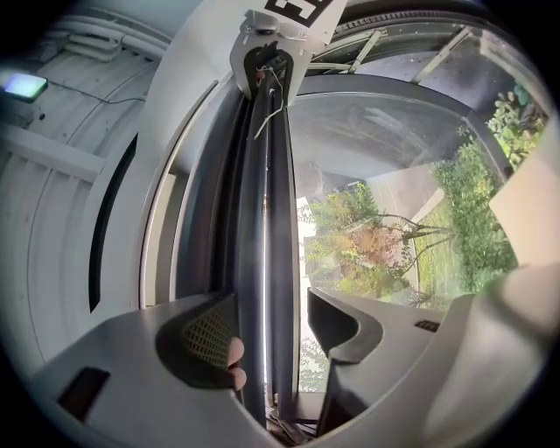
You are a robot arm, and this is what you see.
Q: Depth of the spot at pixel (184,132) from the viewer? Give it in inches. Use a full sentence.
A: The camera sees the spot at pixel (184,132) at a depth of 7.1 inches.
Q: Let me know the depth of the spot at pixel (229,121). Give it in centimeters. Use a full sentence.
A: The depth of the spot at pixel (229,121) is 12.8 centimeters.
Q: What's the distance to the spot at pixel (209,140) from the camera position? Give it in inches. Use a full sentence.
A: The depth of the spot at pixel (209,140) is 4.9 inches.
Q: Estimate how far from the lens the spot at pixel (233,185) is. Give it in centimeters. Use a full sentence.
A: The camera is separated from the spot at pixel (233,185) by 11.3 centimeters.
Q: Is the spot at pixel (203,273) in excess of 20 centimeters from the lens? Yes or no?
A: No
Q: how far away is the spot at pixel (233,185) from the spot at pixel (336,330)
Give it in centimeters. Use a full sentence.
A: Going straight from the spot at pixel (336,330) to the spot at pixel (233,185) covers 13.1 centimeters.
